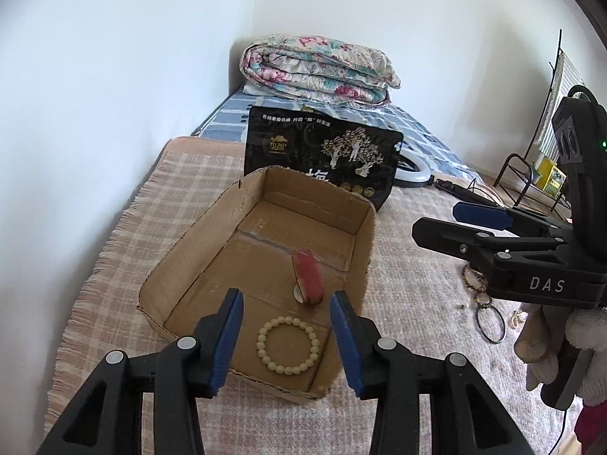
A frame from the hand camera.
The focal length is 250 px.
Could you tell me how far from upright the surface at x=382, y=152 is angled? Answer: 8°
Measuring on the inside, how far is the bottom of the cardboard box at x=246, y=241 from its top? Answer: 5.6 centimeters
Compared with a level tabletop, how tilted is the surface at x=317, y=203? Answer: 82°
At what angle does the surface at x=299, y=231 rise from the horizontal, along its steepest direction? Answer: 3°
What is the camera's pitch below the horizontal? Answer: 42°
